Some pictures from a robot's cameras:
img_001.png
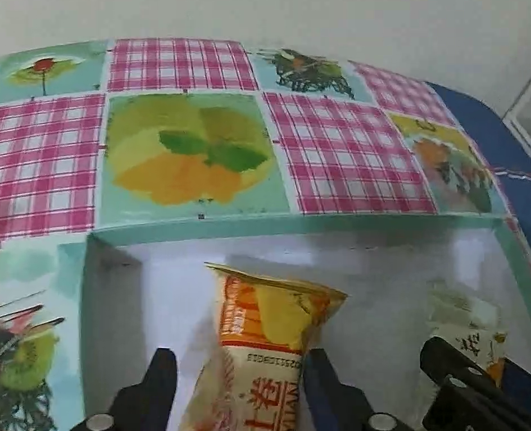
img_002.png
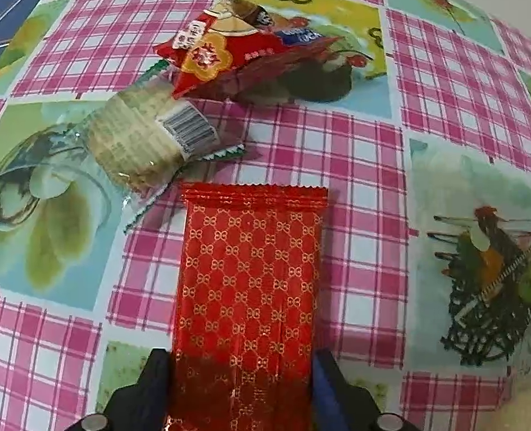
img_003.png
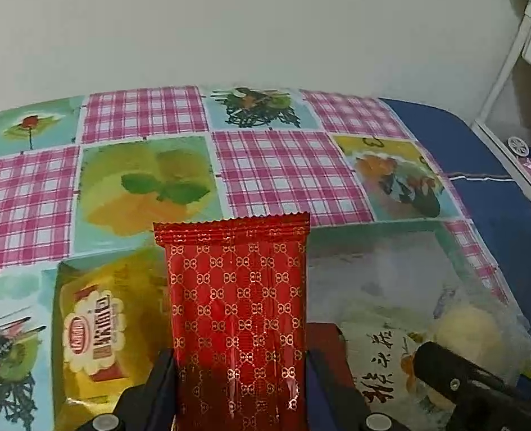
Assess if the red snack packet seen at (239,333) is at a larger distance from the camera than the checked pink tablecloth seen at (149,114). No.
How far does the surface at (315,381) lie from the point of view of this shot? 9.5 cm.
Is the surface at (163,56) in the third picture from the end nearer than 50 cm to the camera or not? Yes.
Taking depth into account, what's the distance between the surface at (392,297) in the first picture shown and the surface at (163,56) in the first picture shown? 26.3 cm.
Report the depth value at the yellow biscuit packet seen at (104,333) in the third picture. 12.8 cm.
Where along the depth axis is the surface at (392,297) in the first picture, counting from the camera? 19.4 cm.
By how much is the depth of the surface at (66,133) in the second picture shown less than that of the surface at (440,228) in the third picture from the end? 5.6 cm.
